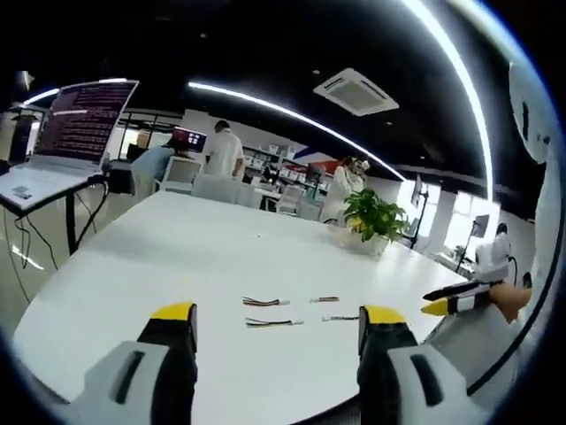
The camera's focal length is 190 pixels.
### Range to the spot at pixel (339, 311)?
About 0.345 m.

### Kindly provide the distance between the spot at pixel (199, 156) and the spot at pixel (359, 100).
About 2.582 m.

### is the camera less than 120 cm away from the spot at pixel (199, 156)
No.

